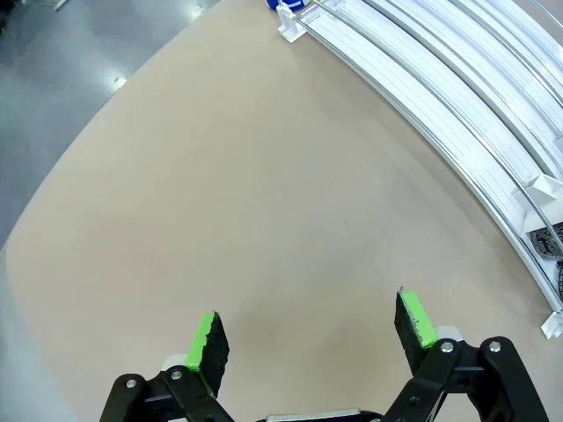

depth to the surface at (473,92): 227 millimeters
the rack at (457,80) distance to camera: 232 millimeters
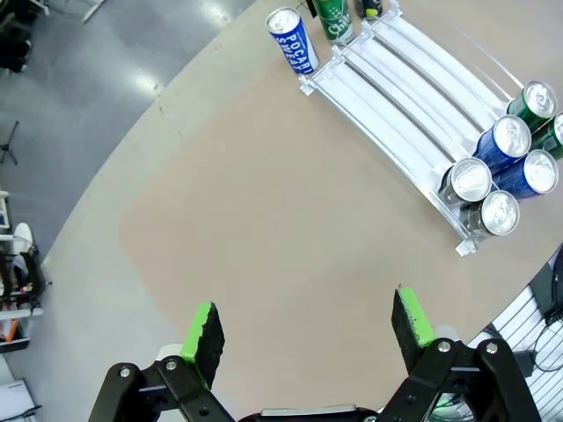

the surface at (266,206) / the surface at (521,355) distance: 617 millimeters
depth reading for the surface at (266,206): 530 millimeters
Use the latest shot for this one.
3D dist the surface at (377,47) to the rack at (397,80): 73 millimeters
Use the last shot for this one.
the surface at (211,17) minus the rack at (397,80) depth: 1216 millimeters
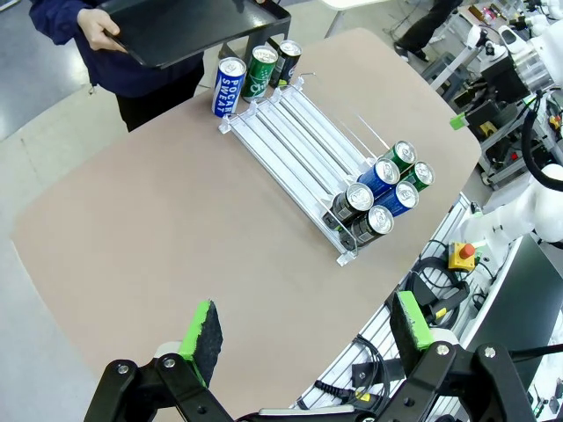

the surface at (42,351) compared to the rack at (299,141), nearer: the rack at (299,141)
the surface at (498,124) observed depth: 2077 millimeters
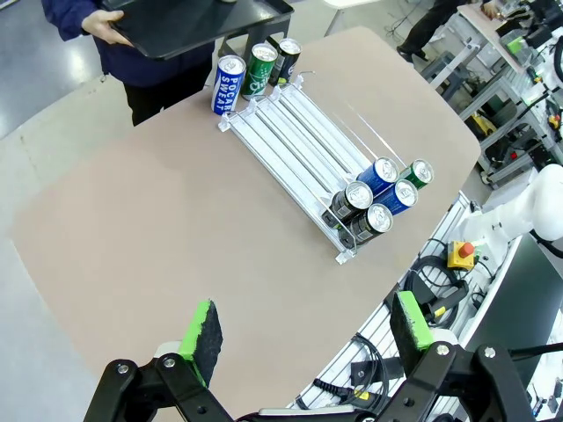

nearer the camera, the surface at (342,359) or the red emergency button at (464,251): the surface at (342,359)
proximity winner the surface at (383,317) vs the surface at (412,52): the surface at (383,317)
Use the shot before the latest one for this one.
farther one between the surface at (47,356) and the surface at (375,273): the surface at (47,356)
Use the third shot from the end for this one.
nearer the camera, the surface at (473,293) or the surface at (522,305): the surface at (473,293)
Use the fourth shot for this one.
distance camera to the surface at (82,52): 1591 millimeters
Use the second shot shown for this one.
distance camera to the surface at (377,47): 484 millimeters
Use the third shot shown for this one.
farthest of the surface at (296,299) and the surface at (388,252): the surface at (388,252)
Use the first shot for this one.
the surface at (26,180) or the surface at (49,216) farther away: the surface at (26,180)
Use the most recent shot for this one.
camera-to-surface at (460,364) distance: 94 millimeters
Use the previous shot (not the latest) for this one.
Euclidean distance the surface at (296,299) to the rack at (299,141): 334 millimeters
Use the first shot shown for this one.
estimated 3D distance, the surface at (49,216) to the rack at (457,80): 457 millimeters
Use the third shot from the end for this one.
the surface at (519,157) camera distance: 292 millimeters
